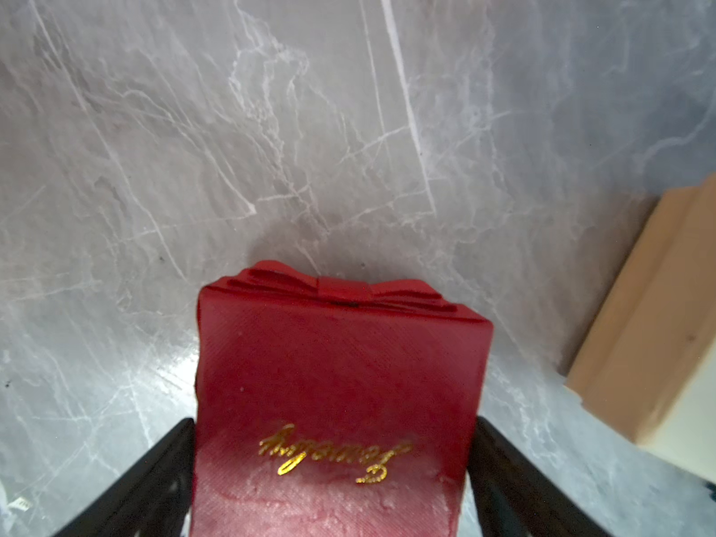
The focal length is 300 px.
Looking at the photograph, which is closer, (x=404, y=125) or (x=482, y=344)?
(x=482, y=344)

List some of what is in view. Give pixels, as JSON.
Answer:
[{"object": "bow", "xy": [344, 287]}]

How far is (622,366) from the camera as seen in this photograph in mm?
114

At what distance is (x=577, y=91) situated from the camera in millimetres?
120

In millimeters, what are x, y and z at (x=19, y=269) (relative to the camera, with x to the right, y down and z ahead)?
(-129, 0, 103)

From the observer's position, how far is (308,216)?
11.4 cm

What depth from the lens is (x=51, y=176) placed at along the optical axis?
0.10m

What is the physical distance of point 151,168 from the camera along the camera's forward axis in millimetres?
104

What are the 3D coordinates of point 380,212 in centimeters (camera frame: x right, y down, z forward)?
(0.8, -2.0, 11.7)

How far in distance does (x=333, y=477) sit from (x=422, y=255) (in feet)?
0.25

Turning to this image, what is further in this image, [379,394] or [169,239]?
[169,239]

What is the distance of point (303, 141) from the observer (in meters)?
0.11

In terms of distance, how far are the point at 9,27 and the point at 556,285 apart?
0.22m

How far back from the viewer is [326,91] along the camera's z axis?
108 millimetres

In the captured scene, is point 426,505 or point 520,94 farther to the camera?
point 520,94

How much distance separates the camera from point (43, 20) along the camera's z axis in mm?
92

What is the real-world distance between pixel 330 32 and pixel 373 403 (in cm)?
11.6

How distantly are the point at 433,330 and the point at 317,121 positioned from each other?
0.260 feet
